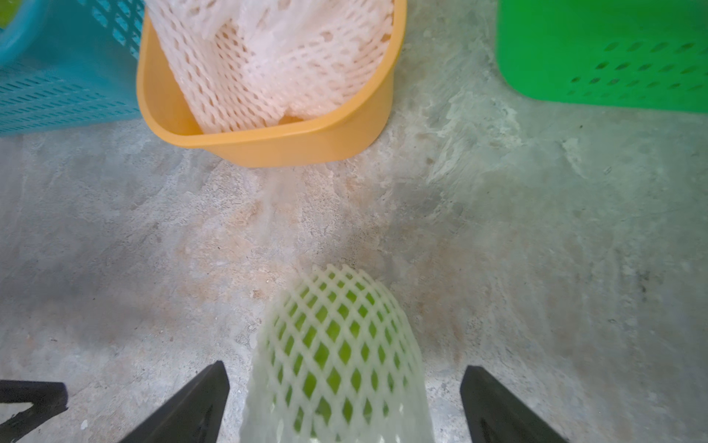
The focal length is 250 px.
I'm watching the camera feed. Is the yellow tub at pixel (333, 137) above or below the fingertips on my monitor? above
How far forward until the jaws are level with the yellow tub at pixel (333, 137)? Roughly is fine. approximately 8 centimetres
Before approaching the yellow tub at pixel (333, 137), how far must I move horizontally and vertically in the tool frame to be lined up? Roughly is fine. left: 1 centimetre, then up: 7 centimetres
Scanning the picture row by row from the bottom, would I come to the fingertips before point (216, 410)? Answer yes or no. no
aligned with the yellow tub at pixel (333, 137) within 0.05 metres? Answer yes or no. no
